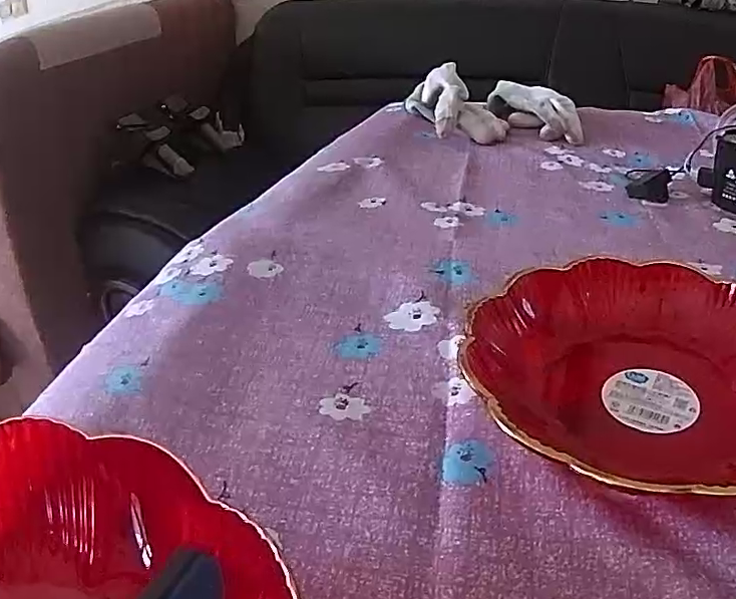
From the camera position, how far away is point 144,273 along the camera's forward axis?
129.8 cm

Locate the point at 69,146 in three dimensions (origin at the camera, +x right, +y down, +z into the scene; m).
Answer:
(-0.659, -0.340, 1.208)

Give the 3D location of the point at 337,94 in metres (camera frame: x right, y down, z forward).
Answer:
(-0.093, -0.532, 1.550)

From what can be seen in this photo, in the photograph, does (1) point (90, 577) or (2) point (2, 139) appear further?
(2) point (2, 139)

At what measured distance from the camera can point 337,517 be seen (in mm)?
207

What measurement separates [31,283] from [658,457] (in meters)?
1.306

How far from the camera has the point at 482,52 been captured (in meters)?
1.448

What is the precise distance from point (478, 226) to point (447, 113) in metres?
0.221

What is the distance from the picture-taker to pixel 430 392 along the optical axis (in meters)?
0.261

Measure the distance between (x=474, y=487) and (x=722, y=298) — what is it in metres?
0.155

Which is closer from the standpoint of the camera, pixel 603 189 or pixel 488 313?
pixel 488 313

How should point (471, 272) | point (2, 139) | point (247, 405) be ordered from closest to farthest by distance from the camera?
point (247, 405)
point (471, 272)
point (2, 139)

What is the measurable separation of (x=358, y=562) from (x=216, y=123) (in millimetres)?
1509

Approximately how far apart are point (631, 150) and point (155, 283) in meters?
0.440

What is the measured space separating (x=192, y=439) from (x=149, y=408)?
0.093 ft

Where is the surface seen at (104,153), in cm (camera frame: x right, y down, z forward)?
(-61.5, -34.4, 130.8)

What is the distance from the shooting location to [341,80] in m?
1.549

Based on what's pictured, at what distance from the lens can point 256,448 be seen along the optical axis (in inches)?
9.48

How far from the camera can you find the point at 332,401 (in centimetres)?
26.1

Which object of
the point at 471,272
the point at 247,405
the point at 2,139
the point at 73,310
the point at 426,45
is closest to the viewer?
the point at 247,405

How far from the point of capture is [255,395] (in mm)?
269

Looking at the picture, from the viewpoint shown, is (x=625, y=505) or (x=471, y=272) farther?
(x=471, y=272)

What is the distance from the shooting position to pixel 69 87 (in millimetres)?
1168
